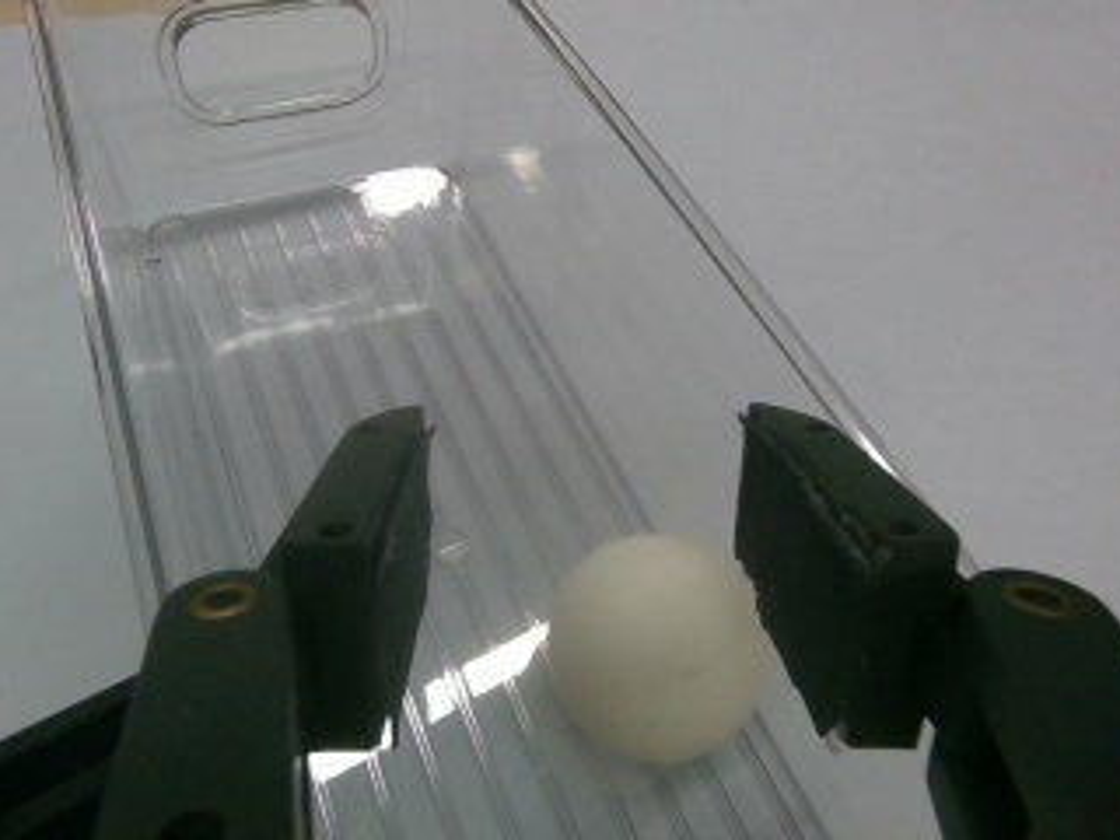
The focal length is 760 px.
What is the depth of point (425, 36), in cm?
27.9
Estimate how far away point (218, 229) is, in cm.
21.7
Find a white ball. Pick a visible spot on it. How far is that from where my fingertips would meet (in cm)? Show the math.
Where the fingertips would meet: at (575, 471), depth ~ 11.4 cm
White ball: at (656, 642), depth ~ 11.2 cm
Forward = object depth - fingertip depth = 11.2 - 11.4 = -0.2 cm
Right of the fingertips ~ 1.2 cm
Down from the fingertips ~ 2.5 cm
Straight-line distance = sqrt(forward**2 + right**2 + down**2) = sqrt((-0.2)**2 + 1.2**2 + 2.5**2) = 2.8 cm
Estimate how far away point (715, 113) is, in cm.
27.3
